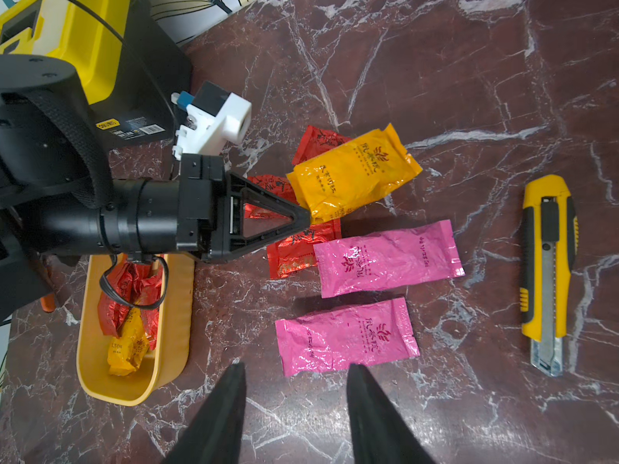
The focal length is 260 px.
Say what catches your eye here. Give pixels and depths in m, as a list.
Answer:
- yellow utility knife (546, 272): 0.235 m
- yellow-orange storage box (174, 318): 0.346 m

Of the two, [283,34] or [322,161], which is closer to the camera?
[322,161]

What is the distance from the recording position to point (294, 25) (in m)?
0.398

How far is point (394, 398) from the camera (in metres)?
0.275

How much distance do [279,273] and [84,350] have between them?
1.045 feet

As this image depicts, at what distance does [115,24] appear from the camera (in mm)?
317

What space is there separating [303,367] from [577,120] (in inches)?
13.63

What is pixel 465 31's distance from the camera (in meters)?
0.309

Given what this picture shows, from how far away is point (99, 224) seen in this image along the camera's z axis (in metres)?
0.174

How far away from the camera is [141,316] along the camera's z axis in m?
0.365

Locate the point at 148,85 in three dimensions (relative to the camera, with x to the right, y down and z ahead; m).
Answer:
(-0.238, -0.202, 0.369)

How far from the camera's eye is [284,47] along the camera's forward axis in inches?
15.67

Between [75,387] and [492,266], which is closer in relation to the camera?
[492,266]

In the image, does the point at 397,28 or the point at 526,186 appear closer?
the point at 526,186

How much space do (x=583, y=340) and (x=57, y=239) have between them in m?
0.418

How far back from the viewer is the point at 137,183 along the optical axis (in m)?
0.188

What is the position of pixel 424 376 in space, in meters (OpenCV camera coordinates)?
(0.114, 0.134, 0.270)

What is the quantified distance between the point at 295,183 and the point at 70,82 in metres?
0.168
